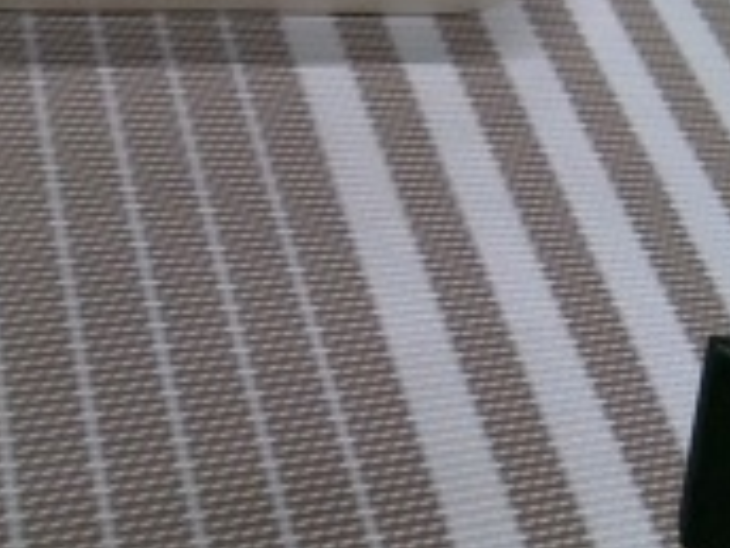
the point at (40, 299) range from camera:
14.1 cm.
the point at (681, 367) range from camera:
17.0 cm.
the point at (57, 189) range from camera:
15.3 cm.
the point at (328, 142) range from camera:
17.5 cm.
the point at (248, 392) range from camera:
14.2 cm.
